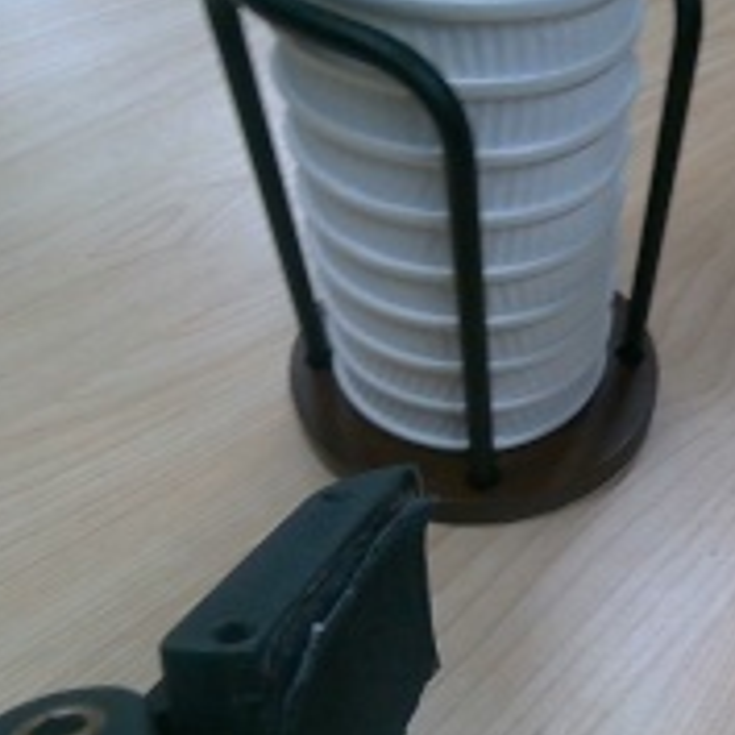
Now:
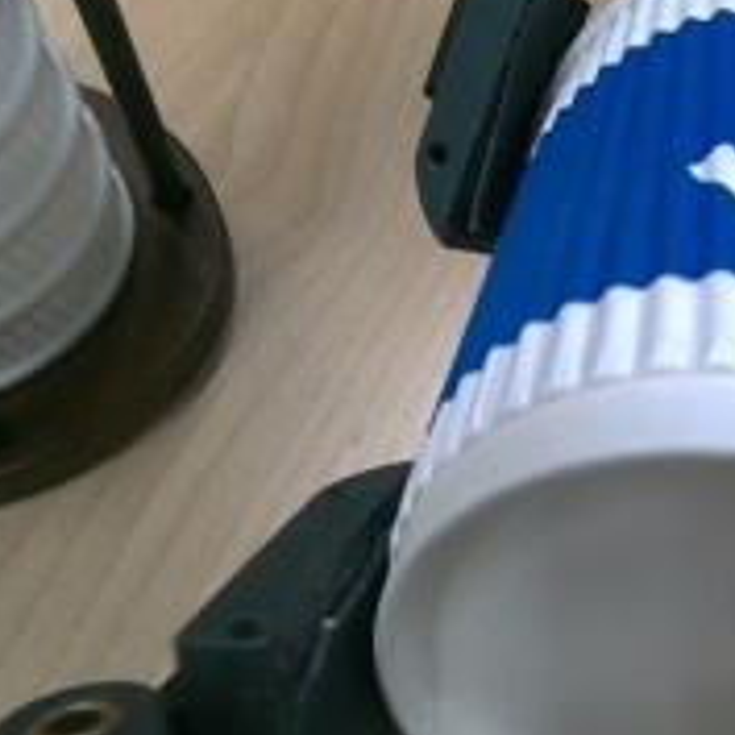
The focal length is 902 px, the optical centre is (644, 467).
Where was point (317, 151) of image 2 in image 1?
[725, 345]
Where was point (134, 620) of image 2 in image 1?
[536, 631]
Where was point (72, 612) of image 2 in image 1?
[498, 611]
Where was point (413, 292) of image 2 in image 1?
out of view
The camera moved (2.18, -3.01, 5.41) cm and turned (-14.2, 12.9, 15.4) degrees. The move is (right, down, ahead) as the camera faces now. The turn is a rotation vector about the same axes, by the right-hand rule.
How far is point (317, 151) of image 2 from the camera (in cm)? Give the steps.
Same point in image 1: (725, 345)
Lens distortion: small
With the camera's turn undone = (725, 345) rotated by (14.2, -12.9, -15.4) degrees = (451, 113)
Shift in x = 451 - 317 = 134 px
Pixels from centre = 451 - 644 = -193 px
Depth = (focal length * move right - pixels from centre * move ahead) / shift = (902 * 2.18 - (-193) * 5.41) / 134 = (1966.36 - (-1044.13)) / 134 = 3010.49 / 134 = 22.5 cm
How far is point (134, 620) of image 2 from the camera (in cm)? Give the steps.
Same point in image 1: (536, 631)
Lens distortion: small
With the camera's turn undone = (536, 631) rotated by (14.2, -12.9, -15.4) degrees = (346, 461)
Shift in x = 346 - 134 = 212 px
Pixels from centre = 346 - 644 = -298 px
Depth = (focal length * move right - pixels from centre * move ahead) / shift = (902 * 2.18 - (-298) * 5.41) / 212 = (1966.36 - (-1612.18)) / 212 = 3578.54 / 212 = 16.9 cm
